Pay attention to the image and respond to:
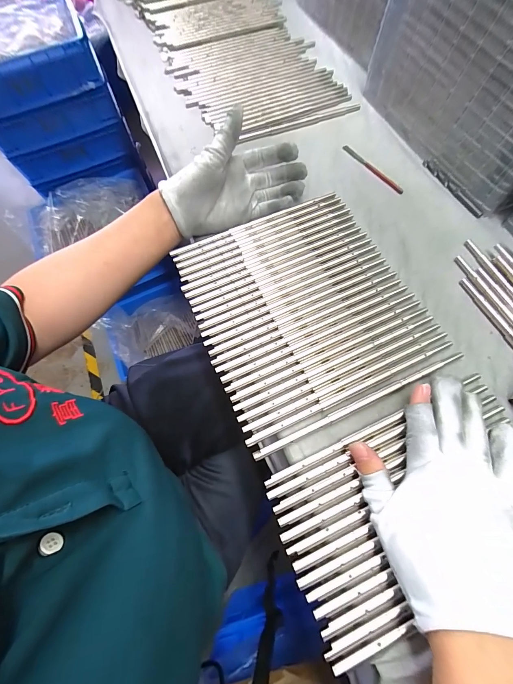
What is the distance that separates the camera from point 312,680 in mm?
398

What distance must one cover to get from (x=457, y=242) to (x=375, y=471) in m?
0.274

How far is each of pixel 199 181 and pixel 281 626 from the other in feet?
2.419

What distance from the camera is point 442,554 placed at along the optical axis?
0.181 meters

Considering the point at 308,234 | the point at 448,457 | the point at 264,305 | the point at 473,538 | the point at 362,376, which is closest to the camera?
the point at 473,538

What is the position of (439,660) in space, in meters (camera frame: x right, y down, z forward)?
(0.103, 0.178, 0.160)

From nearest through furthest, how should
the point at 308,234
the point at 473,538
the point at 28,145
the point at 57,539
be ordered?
the point at 57,539 < the point at 473,538 < the point at 308,234 < the point at 28,145

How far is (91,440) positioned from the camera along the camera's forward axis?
0.200 meters

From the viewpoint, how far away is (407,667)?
18.8 cm

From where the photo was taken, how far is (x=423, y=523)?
0.192 m

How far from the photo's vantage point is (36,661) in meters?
0.118

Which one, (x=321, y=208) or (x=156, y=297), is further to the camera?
(x=156, y=297)

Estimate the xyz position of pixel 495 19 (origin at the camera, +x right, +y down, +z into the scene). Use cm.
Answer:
(21.8, -29.4, 26.0)

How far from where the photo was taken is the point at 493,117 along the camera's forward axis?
29.0cm

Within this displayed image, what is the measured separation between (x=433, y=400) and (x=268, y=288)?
184mm

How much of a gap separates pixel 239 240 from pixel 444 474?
28.9cm

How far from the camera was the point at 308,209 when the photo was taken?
34.4 cm

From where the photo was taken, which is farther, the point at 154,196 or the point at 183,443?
the point at 183,443

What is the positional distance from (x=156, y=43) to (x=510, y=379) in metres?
0.730

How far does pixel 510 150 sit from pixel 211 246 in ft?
1.070

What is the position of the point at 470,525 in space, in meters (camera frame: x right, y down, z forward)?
(0.142, 0.122, 0.190)

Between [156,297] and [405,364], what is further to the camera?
[156,297]

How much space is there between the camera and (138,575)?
0.165 meters
